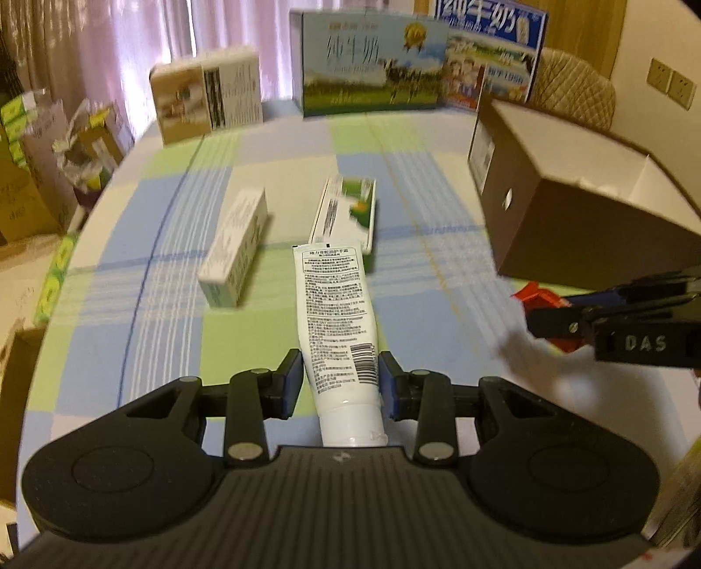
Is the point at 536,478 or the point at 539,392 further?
the point at 539,392

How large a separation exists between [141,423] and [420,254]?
0.970 ft

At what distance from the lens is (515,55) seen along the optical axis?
47.3cm

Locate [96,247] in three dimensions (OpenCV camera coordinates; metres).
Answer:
(-0.302, -0.038, 0.318)

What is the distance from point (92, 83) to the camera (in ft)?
3.243

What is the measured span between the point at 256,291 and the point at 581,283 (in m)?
0.335

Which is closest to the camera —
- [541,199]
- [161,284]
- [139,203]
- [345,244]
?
[345,244]

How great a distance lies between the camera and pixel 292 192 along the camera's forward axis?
38.4 centimetres

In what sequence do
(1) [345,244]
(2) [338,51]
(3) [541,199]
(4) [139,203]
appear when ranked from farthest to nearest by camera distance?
(2) [338,51]
(4) [139,203]
(3) [541,199]
(1) [345,244]

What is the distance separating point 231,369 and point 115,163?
97.2cm

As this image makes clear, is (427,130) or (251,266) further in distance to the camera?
(427,130)

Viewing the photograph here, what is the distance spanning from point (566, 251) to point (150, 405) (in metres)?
0.331

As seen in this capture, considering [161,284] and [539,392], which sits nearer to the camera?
[539,392]

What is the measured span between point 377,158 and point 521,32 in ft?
1.414

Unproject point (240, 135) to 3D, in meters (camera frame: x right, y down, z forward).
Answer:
(-0.171, -0.241, 0.492)

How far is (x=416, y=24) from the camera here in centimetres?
43.7

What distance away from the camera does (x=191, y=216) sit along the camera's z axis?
35.3cm

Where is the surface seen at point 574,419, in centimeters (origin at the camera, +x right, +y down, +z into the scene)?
(5.7, 3.5, 6.0)

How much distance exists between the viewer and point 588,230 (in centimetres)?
23.6

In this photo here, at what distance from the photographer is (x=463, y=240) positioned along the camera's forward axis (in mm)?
338

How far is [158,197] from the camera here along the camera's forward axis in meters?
0.380

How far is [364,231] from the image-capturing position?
298mm

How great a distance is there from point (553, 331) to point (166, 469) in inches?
7.53
